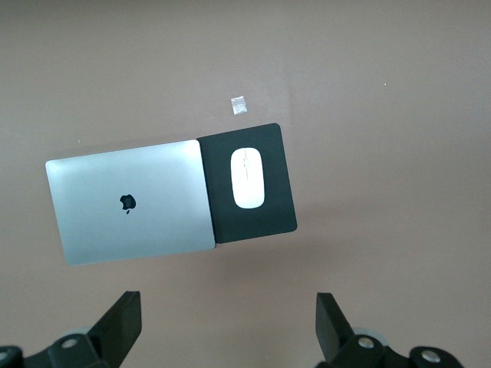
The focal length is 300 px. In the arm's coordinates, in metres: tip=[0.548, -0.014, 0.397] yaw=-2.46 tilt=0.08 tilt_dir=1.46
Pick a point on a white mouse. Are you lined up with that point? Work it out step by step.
White mouse: at (248, 178)
Where the gripper would land: (255, 189)
Gap right in the picture ~ -0.012 m
Gap up in the picture ~ 0.020 m
Picture right, in the arm's axes = (cos(yaw), sin(yaw)) = (cos(-2.46), sin(-2.46)) = (-0.777, -0.630)
Picture up, in the arm's axes = (-sin(yaw), cos(yaw)) = (0.630, -0.777)
Move = gap right * picture right + gap up * picture up = -0.012 * (-0.777, -0.630) + 0.020 * (0.630, -0.777) = (0.022, -0.008) m
Goal = tip + move = (0.548, -0.014) + (0.022, -0.008) = (0.570, -0.022) m
Distance to move = sqrt(0.022**2 + (-0.008)**2) = 0.023 m
Lined up (within 0.02 m)? 0.023 >= 0.02, so no
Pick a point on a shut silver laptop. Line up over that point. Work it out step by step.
Shut silver laptop: at (131, 204)
Where the gripper would land: (255, 189)
Gap right in the picture ~ -0.234 m
Gap up in the picture ~ -0.024 m
Picture right, in the arm's axes = (cos(yaw), sin(yaw)) = (cos(-2.46), sin(-2.46)) = (-0.777, -0.630)
Picture up, in the arm's axes = (-sin(yaw), cos(yaw)) = (0.630, -0.777)
Move = gap right * picture right + gap up * picture up = -0.234 * (-0.777, -0.630) + (-0.024) * (0.630, -0.777) = (0.167, 0.166) m
Goal = tip + move = (0.548, -0.014) + (0.167, 0.166) = (0.715, 0.152) m
Distance to move = sqrt(0.167**2 + 0.166**2) = 0.235 m
Lined up already (within 0.02 m)? 0.235 >= 0.02, so no
